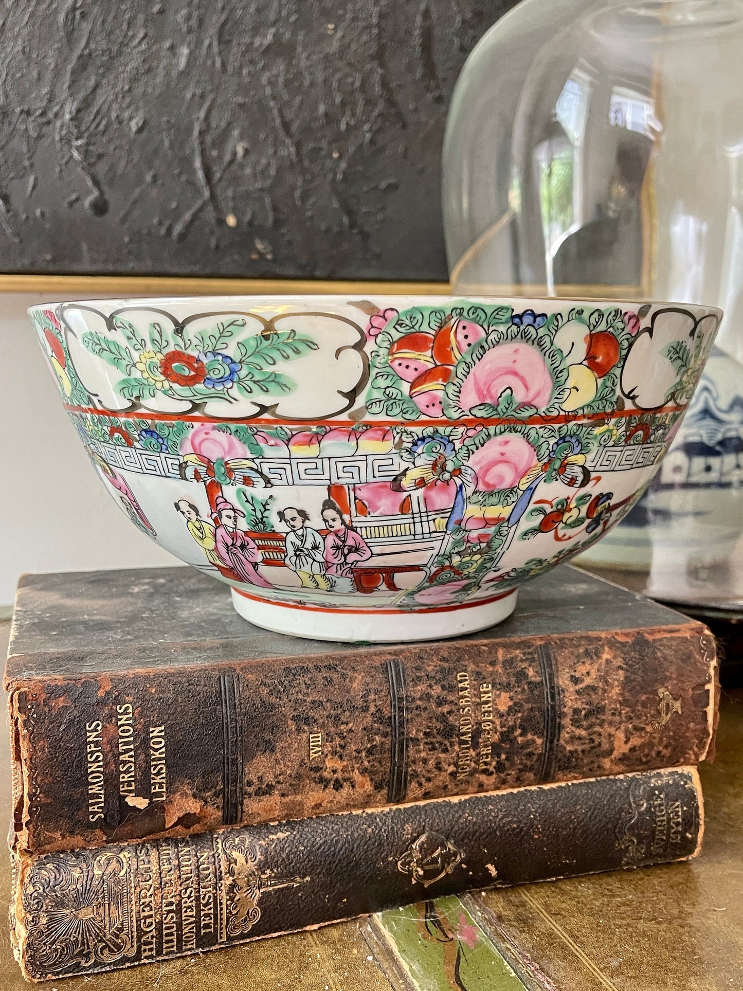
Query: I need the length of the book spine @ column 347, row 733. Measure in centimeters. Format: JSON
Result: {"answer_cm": 26.4}
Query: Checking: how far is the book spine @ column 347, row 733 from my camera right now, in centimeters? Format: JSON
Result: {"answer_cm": 49.0}
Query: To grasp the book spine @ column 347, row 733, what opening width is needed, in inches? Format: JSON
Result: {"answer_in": 2.3}
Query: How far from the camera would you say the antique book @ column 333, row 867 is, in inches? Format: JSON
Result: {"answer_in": 18.9}
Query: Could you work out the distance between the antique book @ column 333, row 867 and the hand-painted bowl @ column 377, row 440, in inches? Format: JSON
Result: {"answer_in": 6.3}
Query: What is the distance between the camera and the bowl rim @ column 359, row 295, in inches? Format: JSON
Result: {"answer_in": 16.7}
